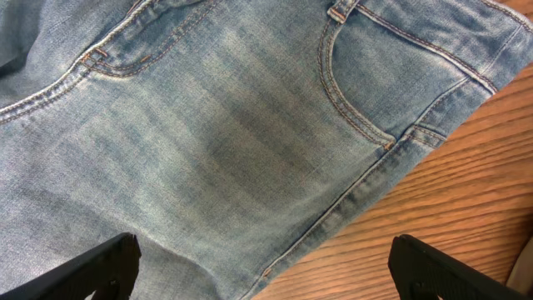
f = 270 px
**Question:** From the wrist camera's point of view, how high or low is the pocket at x=391, y=75 relative to the gripper's aim? Round it.
**Answer:** up 4 cm

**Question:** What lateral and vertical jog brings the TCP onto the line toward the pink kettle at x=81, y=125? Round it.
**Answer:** I can't see the pink kettle here.

